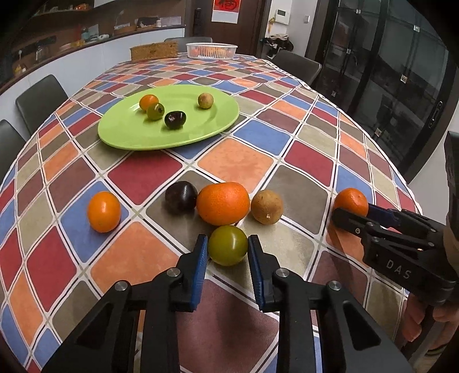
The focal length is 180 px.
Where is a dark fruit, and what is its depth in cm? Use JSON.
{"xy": [180, 196], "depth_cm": 13.5}
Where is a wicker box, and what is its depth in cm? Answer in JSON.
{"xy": [166, 49], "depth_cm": 61.9}
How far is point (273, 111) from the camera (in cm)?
29.5
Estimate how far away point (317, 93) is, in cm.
46.6
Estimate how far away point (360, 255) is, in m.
0.135
